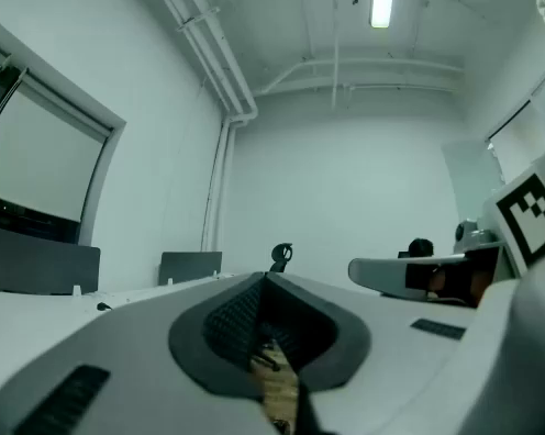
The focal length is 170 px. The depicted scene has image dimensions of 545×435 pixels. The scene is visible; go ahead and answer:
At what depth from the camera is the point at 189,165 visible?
1.408 metres

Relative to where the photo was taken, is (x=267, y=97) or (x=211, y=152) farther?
(x=267, y=97)

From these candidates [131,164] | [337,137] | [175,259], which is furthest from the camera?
[337,137]

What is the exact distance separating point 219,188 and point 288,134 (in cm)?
118.6

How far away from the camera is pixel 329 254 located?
1.786m

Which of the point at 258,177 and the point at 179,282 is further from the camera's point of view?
the point at 258,177

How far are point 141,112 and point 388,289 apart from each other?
144.8 centimetres

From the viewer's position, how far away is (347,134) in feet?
6.297

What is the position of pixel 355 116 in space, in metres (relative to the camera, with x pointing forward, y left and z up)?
(1.932, -1.181, 1.363)

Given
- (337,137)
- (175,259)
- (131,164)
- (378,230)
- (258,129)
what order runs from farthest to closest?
(258,129) > (337,137) > (378,230) > (175,259) > (131,164)

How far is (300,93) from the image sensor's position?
2.182 m

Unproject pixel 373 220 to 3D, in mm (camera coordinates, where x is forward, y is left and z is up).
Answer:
(1730, -1123, -54)

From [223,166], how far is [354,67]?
91.31 inches

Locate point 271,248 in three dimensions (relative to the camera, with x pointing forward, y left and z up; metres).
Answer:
(1.896, 0.005, -0.357)

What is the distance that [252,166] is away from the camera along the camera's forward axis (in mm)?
2106

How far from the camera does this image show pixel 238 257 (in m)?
1.937

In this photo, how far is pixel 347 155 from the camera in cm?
188.6

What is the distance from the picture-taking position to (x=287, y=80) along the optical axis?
1.880 m

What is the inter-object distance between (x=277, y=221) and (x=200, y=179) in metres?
0.969

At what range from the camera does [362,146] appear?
1859mm

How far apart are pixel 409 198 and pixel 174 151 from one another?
2.503 meters

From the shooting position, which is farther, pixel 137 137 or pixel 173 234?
pixel 173 234

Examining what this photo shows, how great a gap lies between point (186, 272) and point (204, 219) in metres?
0.621
